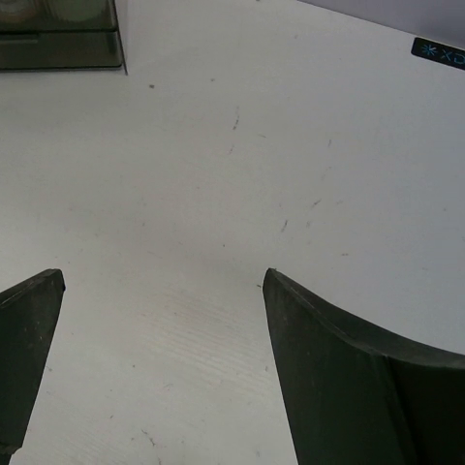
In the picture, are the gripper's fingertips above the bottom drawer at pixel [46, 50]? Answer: no
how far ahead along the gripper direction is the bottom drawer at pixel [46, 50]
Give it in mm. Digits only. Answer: 354
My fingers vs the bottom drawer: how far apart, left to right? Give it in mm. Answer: 147 left
